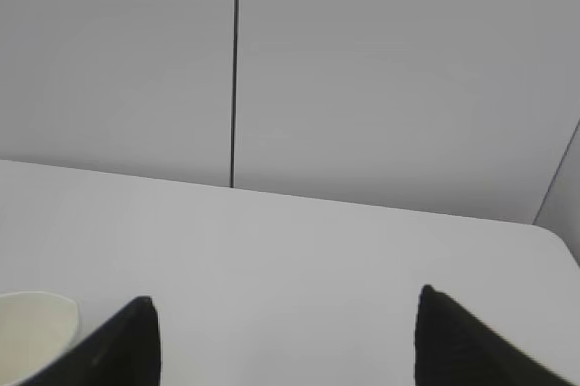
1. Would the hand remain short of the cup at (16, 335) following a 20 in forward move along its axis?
Nope.
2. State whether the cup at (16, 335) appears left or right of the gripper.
Left.
